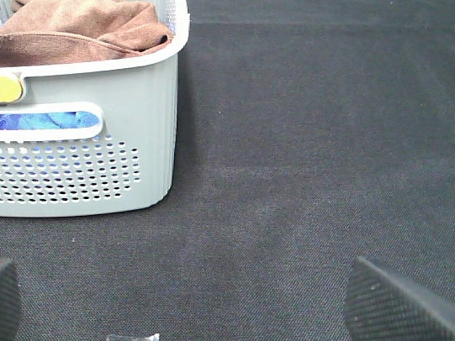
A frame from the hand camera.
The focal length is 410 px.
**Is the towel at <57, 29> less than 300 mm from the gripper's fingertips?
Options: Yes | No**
No

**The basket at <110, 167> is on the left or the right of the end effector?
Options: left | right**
left

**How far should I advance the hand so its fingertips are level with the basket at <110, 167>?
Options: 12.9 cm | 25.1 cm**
25.1 cm

